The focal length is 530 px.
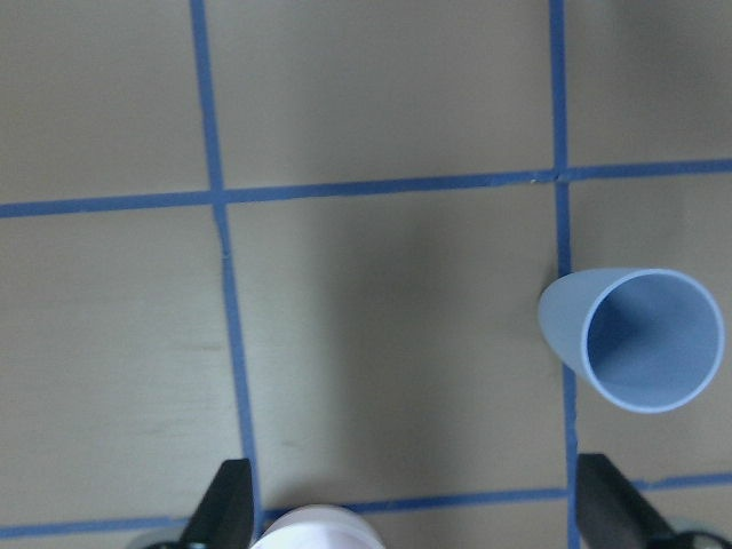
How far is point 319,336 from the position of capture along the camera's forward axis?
1.315 feet

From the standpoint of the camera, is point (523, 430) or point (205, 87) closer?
point (205, 87)

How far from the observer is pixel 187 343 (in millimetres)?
400

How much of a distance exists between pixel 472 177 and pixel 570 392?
182 mm

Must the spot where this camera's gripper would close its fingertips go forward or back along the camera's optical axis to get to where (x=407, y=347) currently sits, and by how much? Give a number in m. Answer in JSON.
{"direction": "forward", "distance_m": 0.243}

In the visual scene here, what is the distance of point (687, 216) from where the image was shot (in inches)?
15.58

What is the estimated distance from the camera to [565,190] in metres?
0.39

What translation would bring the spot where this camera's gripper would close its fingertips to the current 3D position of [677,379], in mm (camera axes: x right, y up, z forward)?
(171, -5, 154)

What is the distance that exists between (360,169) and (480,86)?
10.5 cm

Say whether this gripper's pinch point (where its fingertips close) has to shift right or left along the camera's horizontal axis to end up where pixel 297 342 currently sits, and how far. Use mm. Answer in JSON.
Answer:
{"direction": "left", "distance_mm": 67}

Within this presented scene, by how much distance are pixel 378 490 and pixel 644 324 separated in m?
0.23

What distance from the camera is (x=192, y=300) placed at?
0.40 meters

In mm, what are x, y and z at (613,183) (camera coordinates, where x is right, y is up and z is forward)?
(180, 67, 392)

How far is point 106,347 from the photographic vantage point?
0.40 metres

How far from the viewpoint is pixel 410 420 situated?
0.41 meters

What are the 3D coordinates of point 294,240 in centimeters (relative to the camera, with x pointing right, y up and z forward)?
(-5.7, 2.4, 39.3)

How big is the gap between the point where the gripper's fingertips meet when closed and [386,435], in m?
0.26

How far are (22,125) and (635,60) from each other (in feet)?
1.46

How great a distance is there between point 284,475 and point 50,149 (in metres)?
0.30

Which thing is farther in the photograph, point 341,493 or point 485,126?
point 341,493

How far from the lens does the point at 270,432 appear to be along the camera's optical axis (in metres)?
0.41

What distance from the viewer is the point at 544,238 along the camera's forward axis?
0.40m

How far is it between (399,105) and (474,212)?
0.10m

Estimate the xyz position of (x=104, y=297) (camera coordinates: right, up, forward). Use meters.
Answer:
(-0.199, -0.018, 0.395)

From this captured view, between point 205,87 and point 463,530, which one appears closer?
point 205,87
